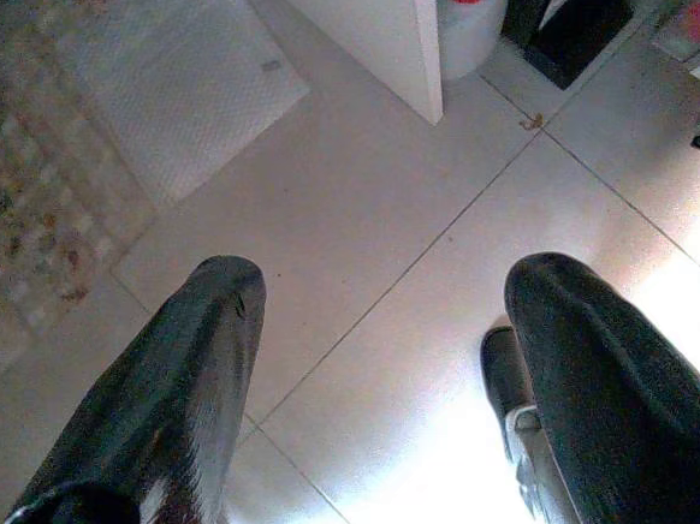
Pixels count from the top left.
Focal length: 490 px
Q: camera to the patterned mat @ column 37, row 195 distance pls
Tell me briefly.
A: About 0.811 m from the camera.
Q: How much distance separates the camera from pixel column 626, row 54? Tell me briefly.
A: It's roughly 0.603 m from the lens.
Q: Tell me the distance between the camera and the red-capped jug @ column 469, row 16. Tell me briefly.
A: Estimated at 0.441 m.
Q: Any idea how far the patterned mat @ column 37, row 195 is from the red-capped jug @ column 469, row 16? Tell me briefly.
A: ~0.734 m
Q: If you measured from the camera, how much farther would pixel column 10, row 210 be than pixel column 622, row 522? Tell me briefly.
A: Just about 0.761 m.
Q: Quick check: how far is pixel column 10, row 210 from pixel column 626, row 54? Tell me briefly.
A: It's about 0.959 m.
